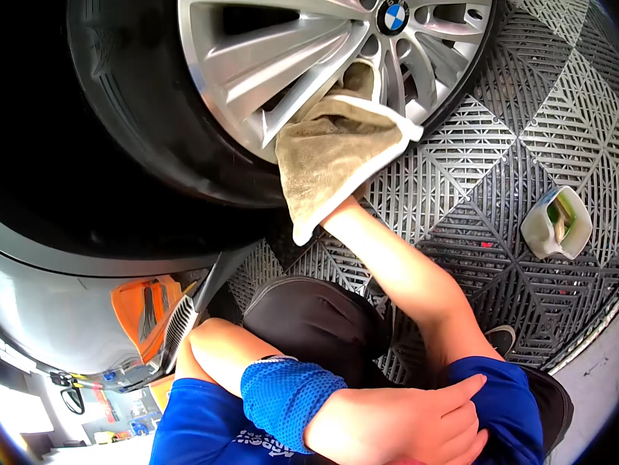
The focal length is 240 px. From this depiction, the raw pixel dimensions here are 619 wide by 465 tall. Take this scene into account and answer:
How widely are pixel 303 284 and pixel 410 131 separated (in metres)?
0.222

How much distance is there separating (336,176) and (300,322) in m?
0.163

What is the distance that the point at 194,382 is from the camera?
0.666ft

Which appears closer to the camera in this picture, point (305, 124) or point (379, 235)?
point (305, 124)

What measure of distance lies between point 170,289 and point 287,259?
0.564 m

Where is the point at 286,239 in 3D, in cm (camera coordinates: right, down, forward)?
(-8.1, 2.6, 82.3)

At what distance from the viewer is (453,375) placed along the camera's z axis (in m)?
0.166

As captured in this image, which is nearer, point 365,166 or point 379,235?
point 365,166

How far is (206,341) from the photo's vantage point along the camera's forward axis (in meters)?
0.230

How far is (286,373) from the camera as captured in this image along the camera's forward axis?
156mm

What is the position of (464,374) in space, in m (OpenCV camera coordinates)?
(0.148, 0.139, 0.162)

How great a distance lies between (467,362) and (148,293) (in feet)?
4.090

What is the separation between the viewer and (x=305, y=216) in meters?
0.289

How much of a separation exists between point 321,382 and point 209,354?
0.146 m

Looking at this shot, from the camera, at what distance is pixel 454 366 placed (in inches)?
6.84

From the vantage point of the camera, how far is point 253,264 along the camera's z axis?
3.070ft

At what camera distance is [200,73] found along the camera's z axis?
0.453ft

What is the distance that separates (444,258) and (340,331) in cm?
40.1

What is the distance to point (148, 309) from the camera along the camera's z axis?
2.959 ft

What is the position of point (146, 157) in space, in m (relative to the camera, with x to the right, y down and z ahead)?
(-0.145, -0.064, 0.167)
